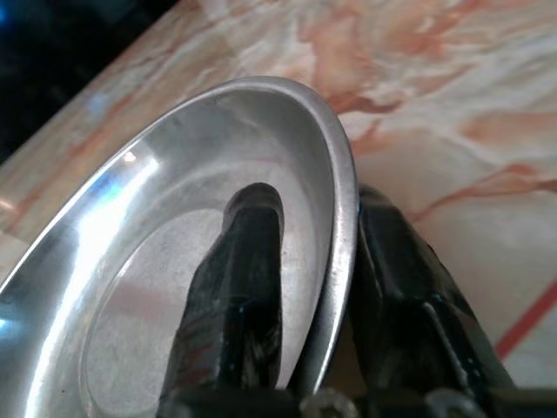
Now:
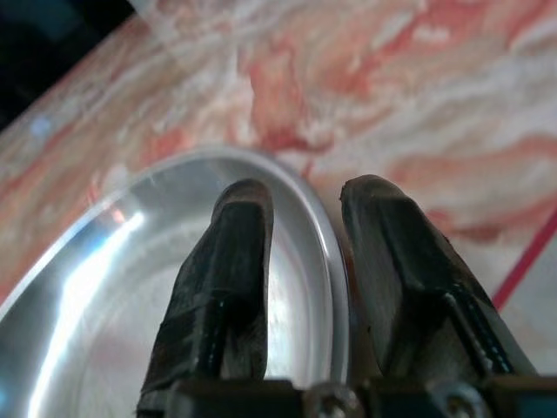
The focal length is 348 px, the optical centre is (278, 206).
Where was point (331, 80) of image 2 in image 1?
[399, 41]
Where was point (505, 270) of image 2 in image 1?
out of view
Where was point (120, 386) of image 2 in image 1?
hidden
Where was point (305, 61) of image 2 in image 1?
[369, 24]
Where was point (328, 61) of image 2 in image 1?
[395, 23]
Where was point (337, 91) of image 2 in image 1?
[406, 51]
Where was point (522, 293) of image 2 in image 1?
out of view
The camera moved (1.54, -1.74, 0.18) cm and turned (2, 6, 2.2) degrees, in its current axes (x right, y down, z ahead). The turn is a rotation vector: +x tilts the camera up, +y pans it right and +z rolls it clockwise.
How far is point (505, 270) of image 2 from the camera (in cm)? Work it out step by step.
Match in image 1: out of view, so can't triangulate
Depth by eye ≈ 11.2 cm
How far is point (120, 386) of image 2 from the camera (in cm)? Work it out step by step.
Match in image 1: hidden, so can't triangulate
Depth by eye ≈ 16.0 cm
